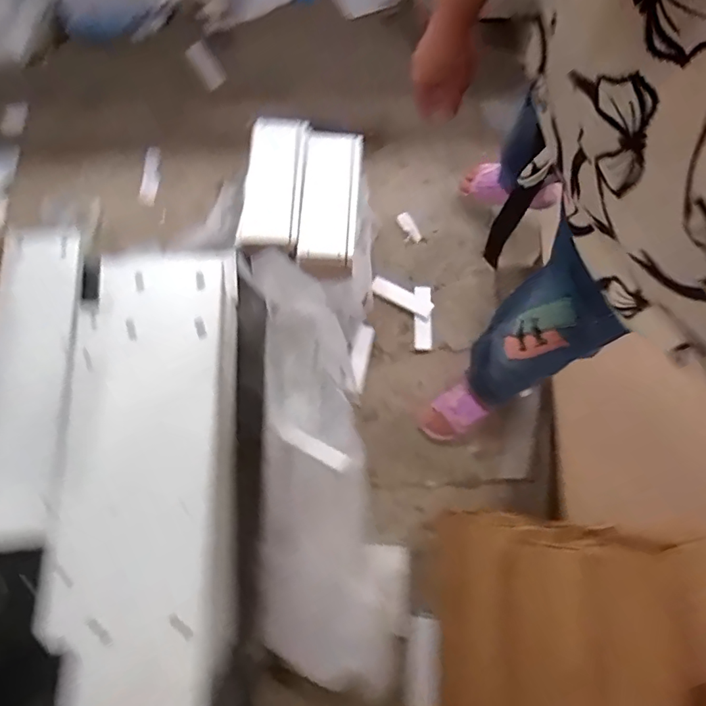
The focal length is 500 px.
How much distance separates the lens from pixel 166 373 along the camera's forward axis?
104.1 centimetres

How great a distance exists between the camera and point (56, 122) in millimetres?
1316

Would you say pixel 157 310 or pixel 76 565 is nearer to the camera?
pixel 76 565

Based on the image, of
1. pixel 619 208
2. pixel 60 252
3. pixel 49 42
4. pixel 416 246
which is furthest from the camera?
pixel 49 42

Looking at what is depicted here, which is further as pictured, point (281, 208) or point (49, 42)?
point (49, 42)

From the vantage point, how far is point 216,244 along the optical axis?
4.011 feet

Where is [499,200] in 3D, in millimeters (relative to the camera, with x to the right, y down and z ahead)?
(376, -389, 1287)

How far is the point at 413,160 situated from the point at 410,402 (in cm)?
67.7

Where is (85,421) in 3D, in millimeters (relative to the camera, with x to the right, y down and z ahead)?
(-539, 137, 1014)

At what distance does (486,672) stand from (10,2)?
1.98 m

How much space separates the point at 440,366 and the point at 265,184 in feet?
1.90

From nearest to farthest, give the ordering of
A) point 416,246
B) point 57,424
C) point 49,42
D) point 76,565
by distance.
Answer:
point 76,565 < point 57,424 < point 416,246 < point 49,42

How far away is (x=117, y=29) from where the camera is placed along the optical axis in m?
1.58

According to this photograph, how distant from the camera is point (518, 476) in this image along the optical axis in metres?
1.11

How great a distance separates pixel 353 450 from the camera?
1.12 m

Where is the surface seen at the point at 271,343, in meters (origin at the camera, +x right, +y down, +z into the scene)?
(-0.182, -0.021, 1.121)

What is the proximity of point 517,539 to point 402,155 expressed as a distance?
41.93 inches

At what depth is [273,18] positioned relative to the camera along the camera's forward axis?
1554 mm

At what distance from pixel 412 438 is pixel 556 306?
22.46 inches

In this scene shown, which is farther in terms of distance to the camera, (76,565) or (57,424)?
(57,424)

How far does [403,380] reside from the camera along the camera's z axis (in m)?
1.21

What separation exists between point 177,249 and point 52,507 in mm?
606

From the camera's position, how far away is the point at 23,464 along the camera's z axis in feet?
3.22
